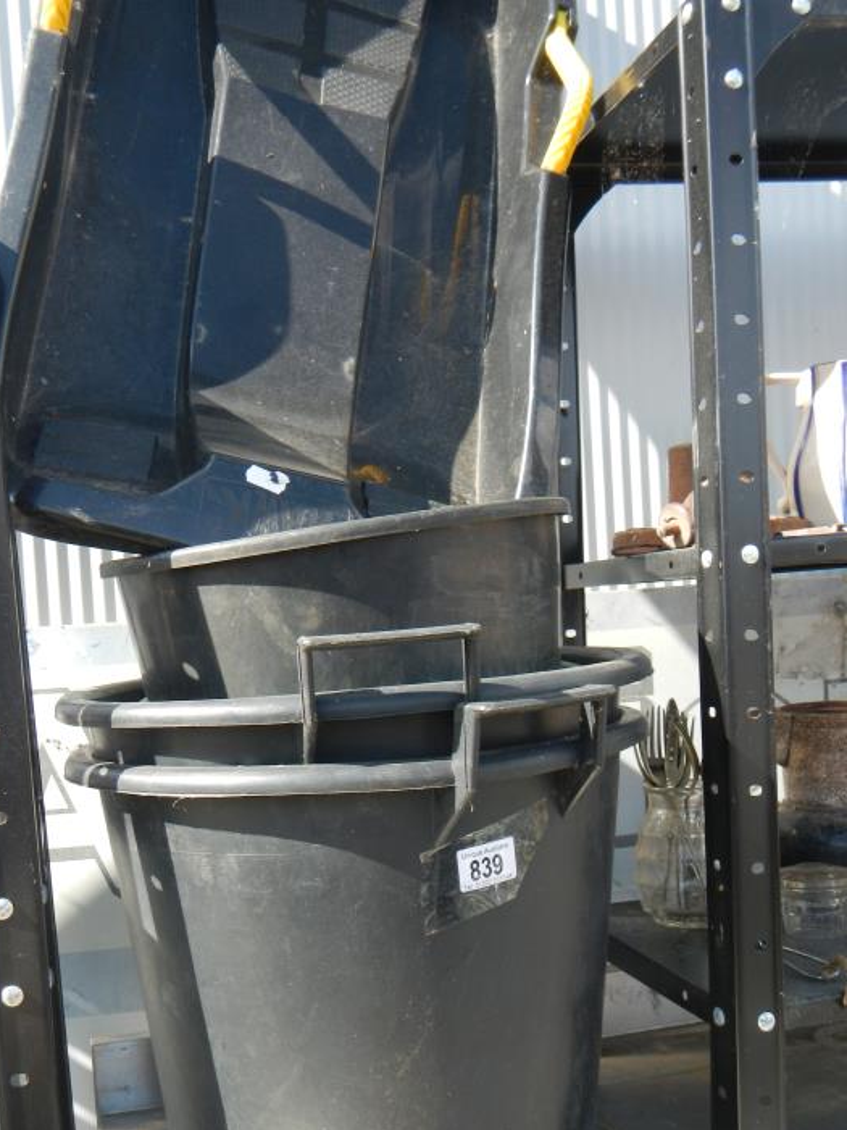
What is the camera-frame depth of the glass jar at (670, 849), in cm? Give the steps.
Edges: (669, 789), (671, 928)
True size across the line of sight ≈ 21.6 cm
Apparent size = √((671 - 669)² + (928 - 789)²) = 139 px
Focal length ≈ 1140 px
Depth = focal length · true size / apparent size = 1140 · 21.6 / 139 = 177.2 cm
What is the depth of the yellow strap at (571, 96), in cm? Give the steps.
Edges: (565, 13), (562, 175)
True size across the line of sight ≈ 21.3 cm
Apparent size = √((565 - 562)² + (175 - 13)²) = 162 px
Depth = focal length · true size / apparent size = 1140 · 21.3 / 162 = 149.9 cm
